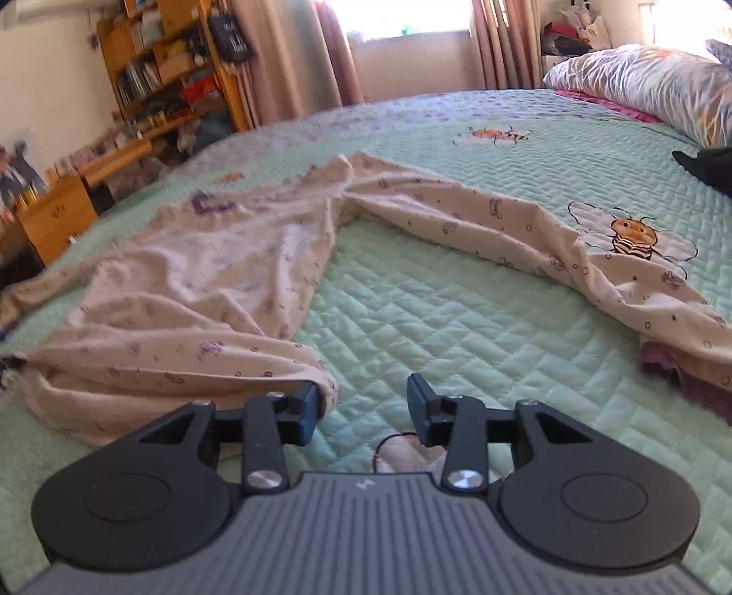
Prompt: If I'm looking through this camera, how far away is the surface at (440, 169)? No need to be exact.
Response: ~0.44 metres

Prompt: What's the as-the-crow-flies distance from the surface at (416, 325) to the surface at (461, 49)? No need to be exact.
Response: ~2.44 metres

Prompt: quick q: the surface at (416, 325) under 0.12 metres from the cam? (yes/no)
Response: No

Prompt: quick check: the surface at (116, 236) or the surface at (347, 244) closer to cam?
Response: The surface at (347, 244)

Prompt: So how far is the surface at (655, 335) from the surface at (440, 169)? No need to be exact.
Response: ~0.37 metres

Prompt: What's the spatial distance between the surface at (347, 244) and the surface at (116, 236)? No need to be exact.
Response: ~0.63 metres

Prompt: Report the depth difference of the surface at (282, 114) with respect to the surface at (655, 335). No need to be exact.
Response: ~1.94 metres

